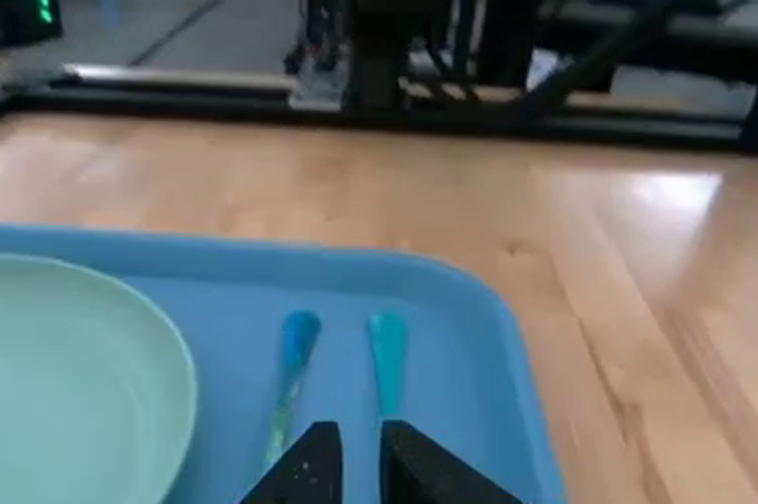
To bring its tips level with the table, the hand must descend 13.1cm.
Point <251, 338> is 0.0cm above the table.
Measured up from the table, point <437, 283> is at 1.6cm.
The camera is 21.2cm above the table.
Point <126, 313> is 3.0cm above the table.
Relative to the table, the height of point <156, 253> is 1.8cm.
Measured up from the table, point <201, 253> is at 1.9cm.
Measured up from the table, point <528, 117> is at 1.7cm.
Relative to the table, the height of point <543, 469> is 2.4cm.
